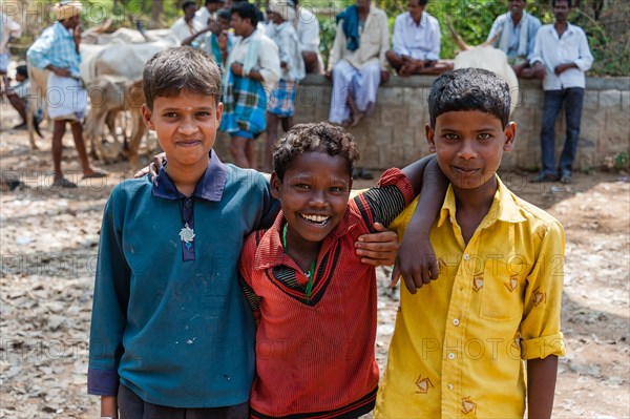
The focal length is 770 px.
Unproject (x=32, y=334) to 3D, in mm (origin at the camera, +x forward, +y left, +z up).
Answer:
(4160, 1525, -673)

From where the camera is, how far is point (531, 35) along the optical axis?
7871 millimetres

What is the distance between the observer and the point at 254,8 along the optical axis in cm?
668

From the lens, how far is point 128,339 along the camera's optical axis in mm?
2082

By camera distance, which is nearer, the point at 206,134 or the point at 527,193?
the point at 206,134

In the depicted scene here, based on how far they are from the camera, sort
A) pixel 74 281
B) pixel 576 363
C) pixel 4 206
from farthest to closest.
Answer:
pixel 4 206, pixel 74 281, pixel 576 363

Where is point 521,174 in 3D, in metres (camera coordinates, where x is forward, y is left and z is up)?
(7.96, -2.13, 0.36)

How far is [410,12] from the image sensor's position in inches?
313

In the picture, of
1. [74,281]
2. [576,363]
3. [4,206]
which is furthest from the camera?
[4,206]

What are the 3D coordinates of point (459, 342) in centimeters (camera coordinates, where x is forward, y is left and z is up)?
(194, -36, -34)

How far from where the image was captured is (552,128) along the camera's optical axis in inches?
298

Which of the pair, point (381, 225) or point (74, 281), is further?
point (74, 281)

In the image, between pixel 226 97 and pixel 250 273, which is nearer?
pixel 250 273

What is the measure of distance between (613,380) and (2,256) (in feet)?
13.3

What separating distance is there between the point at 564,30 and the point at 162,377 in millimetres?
6580

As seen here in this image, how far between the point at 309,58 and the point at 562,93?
2578 millimetres

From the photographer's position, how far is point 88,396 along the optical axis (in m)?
3.54

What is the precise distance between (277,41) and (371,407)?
237 inches

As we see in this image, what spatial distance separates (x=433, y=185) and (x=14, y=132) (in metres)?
10.1

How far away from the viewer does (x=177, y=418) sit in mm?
2059

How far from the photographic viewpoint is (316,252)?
80.3 inches

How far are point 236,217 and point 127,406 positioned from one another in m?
0.59

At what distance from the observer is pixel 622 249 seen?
18.1 ft
